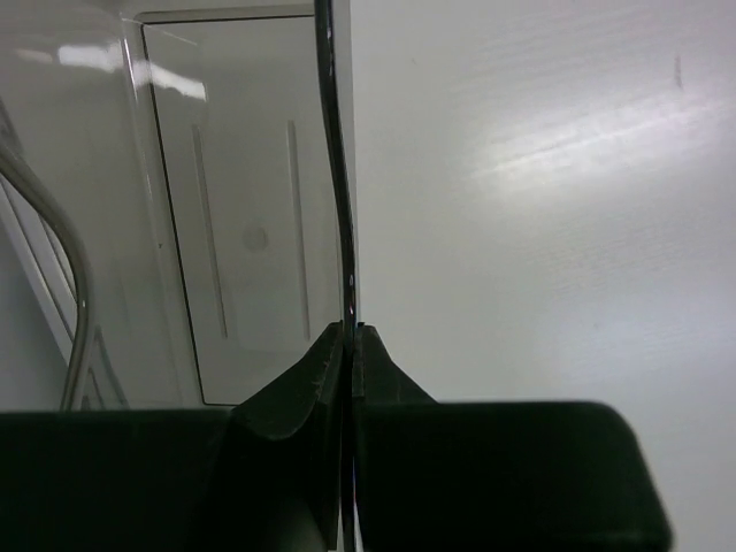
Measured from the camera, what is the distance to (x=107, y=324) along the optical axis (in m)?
0.254

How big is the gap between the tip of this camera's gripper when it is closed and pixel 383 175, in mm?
111

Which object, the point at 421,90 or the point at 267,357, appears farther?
the point at 267,357

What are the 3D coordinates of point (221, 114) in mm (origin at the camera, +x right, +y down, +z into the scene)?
(-80, -86, 238)

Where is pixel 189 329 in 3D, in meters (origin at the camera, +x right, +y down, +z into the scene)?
(-0.109, 0.032, 0.268)

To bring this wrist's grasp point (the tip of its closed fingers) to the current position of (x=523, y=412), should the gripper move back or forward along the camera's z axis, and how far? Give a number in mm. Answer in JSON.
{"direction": "back", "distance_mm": 115}

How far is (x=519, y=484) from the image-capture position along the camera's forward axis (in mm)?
30

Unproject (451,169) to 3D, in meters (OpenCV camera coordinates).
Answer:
(0.041, -0.055, 0.232)

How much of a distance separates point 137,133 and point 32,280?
10.5 cm

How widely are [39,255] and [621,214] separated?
1.047 ft

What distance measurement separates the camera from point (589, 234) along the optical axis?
237 mm

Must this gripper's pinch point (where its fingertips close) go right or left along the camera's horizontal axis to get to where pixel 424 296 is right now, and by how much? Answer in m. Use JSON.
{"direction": "right", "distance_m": 0.036}

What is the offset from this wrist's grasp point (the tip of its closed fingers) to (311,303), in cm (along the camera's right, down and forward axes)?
(-3.0, -0.3, 12.0)

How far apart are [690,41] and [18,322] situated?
15.26 inches

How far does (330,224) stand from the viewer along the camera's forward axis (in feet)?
0.840

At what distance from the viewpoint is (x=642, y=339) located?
248mm

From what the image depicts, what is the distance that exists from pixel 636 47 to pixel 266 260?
0.720ft

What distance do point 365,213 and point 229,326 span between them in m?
0.107

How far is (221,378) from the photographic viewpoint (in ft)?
0.893

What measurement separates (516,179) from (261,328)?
16.7cm

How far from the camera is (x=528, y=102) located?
0.223 meters

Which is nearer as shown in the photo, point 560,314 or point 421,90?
point 421,90

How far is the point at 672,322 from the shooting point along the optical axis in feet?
0.805

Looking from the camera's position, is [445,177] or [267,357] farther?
[267,357]

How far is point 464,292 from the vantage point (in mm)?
247
